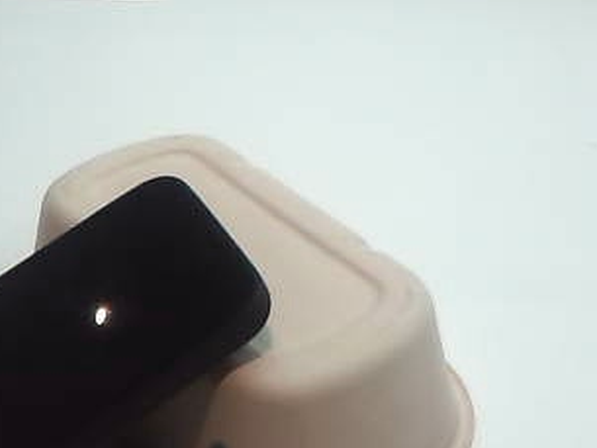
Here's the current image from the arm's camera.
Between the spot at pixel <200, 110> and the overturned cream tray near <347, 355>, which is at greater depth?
That would be the spot at pixel <200, 110>.

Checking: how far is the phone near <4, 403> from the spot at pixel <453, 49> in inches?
16.1 inches

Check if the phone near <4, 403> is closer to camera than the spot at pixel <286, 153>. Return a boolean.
true

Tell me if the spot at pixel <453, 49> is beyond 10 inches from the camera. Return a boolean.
true

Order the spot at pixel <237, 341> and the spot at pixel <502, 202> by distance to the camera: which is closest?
The spot at pixel <237, 341>.

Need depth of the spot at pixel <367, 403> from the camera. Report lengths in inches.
I'd say 10.6 inches.

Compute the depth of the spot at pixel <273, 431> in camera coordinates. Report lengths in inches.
The camera is 10.2 inches from the spot at pixel <273, 431>.

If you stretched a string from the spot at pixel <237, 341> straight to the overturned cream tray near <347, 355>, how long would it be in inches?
Straight line: 1.4 inches.

